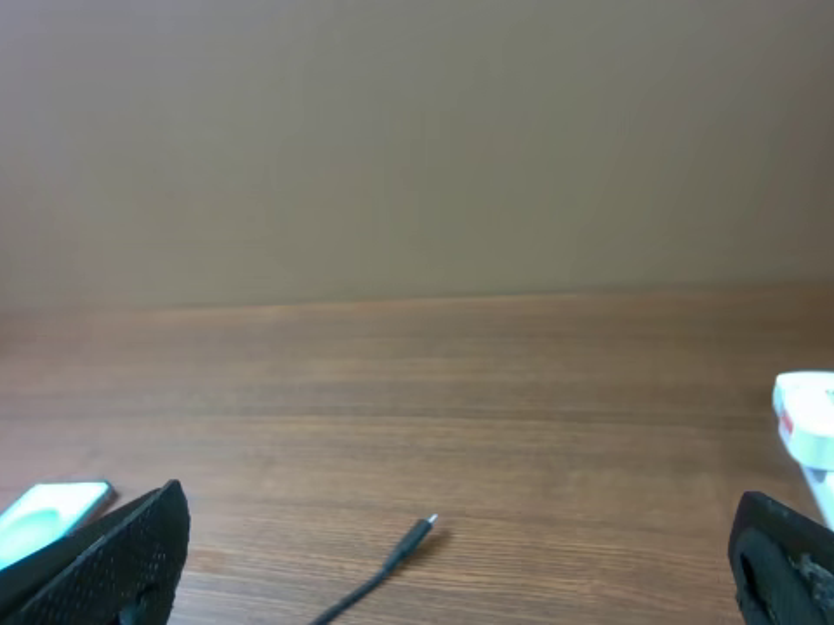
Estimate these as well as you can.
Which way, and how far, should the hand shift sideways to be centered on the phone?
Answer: It's 28.5 centimeters to the left.
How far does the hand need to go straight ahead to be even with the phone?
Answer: 22.0 centimeters from the fingertips.
